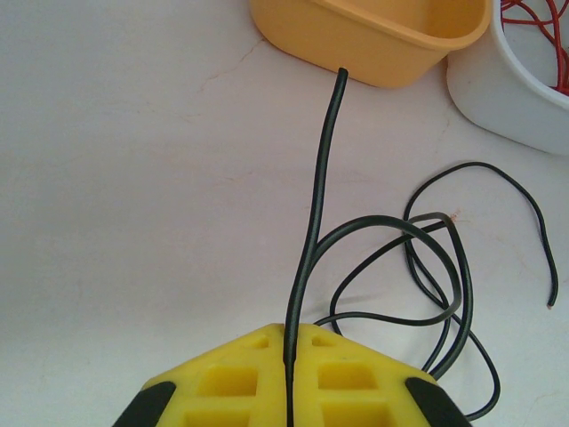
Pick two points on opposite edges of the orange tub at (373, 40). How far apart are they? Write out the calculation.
Physical size ~ 12.8 cm
Edges: (271, 44), (470, 44)
Size in pixels = 470 - 271 = 199 px
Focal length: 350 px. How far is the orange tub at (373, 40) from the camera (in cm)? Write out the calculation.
Depth = focal length * physical size / size in pixels = 350 * 12.8 / 199 = 22.5 cm
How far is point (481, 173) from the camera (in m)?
0.27
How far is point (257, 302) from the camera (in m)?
0.20
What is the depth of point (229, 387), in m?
0.07
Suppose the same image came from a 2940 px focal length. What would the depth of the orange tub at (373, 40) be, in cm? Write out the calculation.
Depth = focal length * physical size / size in pixels = 2940 * 12.8 / 199 = 189.1 cm
